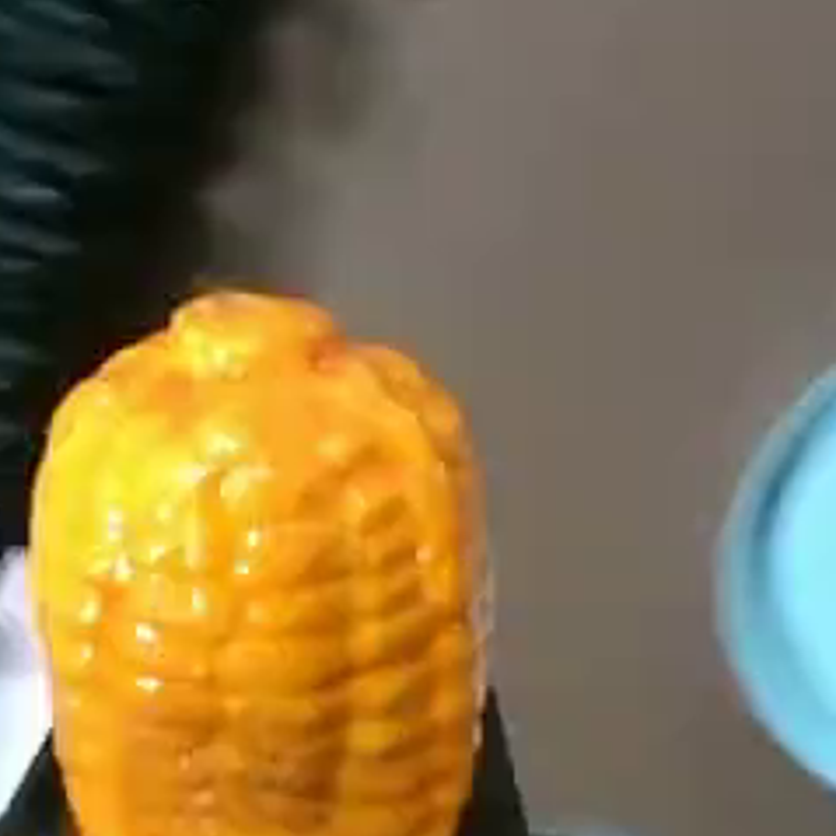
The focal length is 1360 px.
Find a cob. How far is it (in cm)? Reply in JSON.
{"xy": [267, 617], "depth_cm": 10.8}
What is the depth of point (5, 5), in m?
0.365
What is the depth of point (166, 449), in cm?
11.2
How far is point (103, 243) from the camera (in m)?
0.381
